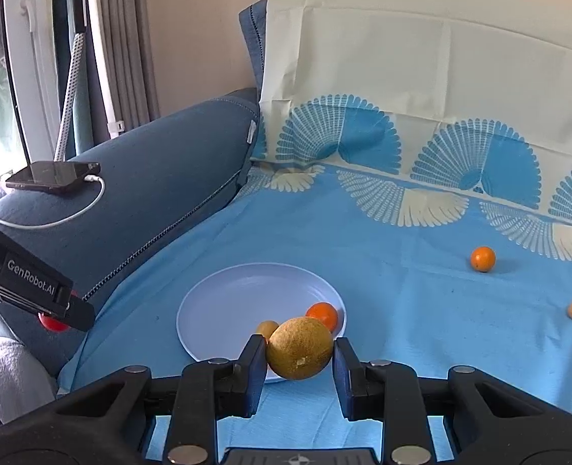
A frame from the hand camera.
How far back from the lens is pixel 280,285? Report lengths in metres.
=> 0.499 metres.
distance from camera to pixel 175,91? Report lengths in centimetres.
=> 113.2 centimetres.
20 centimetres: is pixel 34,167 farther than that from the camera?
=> Yes.
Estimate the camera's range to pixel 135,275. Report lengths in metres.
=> 0.519 metres.
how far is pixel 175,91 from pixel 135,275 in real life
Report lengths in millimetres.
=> 815 millimetres.
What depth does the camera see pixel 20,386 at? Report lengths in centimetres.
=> 29.3 centimetres.
